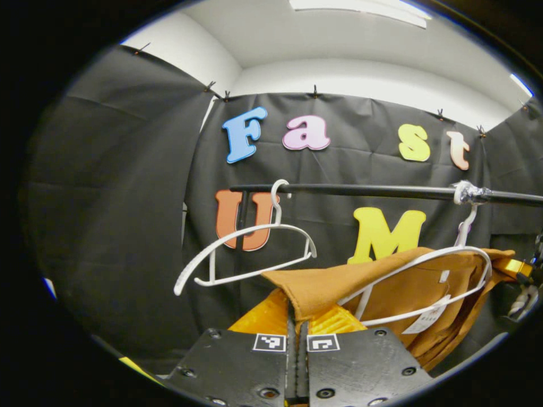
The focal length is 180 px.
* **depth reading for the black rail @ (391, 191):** 177 mm
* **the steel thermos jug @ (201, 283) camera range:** No steel thermos jug in this image
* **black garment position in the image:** Not in view
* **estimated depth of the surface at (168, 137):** 675 mm
